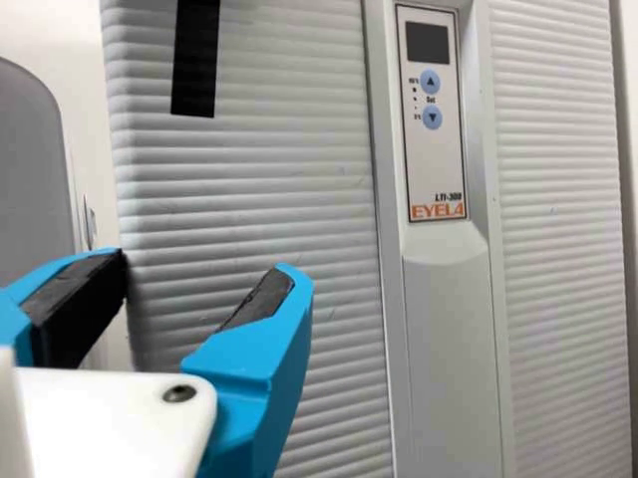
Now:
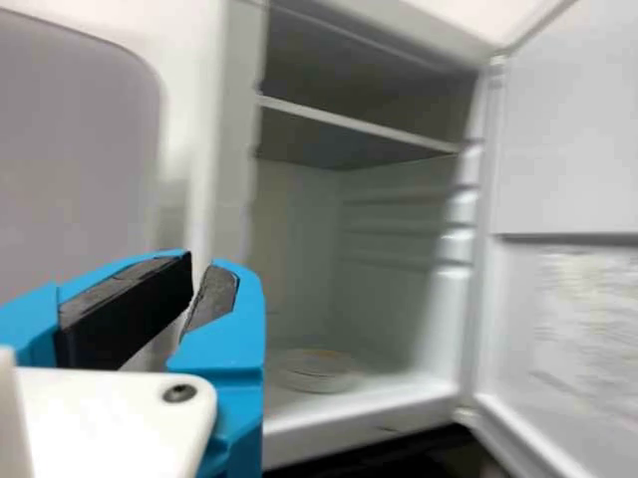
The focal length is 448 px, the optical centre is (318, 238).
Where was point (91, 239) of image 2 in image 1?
out of view
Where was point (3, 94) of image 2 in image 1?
out of view
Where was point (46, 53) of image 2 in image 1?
out of view
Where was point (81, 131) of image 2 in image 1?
out of view
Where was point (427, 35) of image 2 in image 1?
out of view
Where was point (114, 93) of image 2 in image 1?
out of view
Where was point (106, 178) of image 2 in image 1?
out of view
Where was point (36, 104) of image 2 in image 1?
out of view
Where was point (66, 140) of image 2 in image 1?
out of view
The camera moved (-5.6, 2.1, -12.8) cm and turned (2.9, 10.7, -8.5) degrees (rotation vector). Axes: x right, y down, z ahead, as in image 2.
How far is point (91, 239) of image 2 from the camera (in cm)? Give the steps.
Match in image 1: out of view, so can't triangulate
Estimated depth ≈ 28.3 cm
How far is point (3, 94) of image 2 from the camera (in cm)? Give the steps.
Match in image 1: out of view, so can't triangulate
Estimated depth ≈ 25.9 cm
